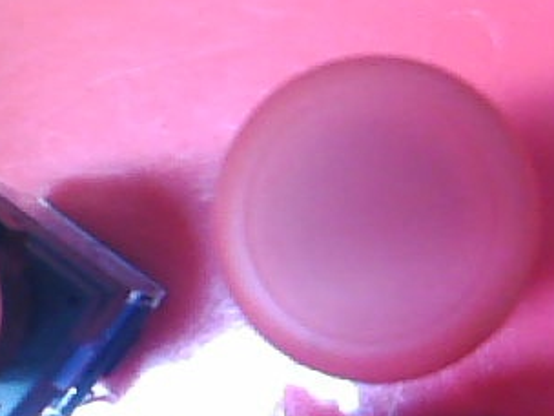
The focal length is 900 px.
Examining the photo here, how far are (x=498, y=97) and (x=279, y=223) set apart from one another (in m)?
0.089

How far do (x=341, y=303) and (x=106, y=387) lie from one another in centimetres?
9.3

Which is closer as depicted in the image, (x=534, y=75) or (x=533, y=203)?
(x=533, y=203)

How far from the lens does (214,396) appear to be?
0.179 metres

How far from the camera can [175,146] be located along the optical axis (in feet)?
0.606

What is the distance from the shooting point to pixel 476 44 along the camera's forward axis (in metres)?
0.178

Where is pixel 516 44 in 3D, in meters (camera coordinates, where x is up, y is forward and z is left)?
(0.032, 0.177, -0.047)

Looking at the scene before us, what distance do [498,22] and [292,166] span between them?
9.2cm

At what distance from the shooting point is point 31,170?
188 mm

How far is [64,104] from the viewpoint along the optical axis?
0.619ft

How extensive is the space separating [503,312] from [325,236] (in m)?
0.022

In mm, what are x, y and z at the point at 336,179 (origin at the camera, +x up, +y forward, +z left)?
(3, 102, -7)

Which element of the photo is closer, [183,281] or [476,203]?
[476,203]

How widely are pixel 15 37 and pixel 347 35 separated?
6.7 cm

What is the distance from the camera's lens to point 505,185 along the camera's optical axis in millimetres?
99

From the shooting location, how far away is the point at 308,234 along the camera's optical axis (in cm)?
10.2

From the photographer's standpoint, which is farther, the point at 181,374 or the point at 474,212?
the point at 181,374

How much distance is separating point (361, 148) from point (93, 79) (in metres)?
0.100

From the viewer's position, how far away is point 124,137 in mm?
186

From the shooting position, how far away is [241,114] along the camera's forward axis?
18.4 cm

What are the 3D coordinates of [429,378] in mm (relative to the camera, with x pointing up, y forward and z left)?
(-33, 173, -30)
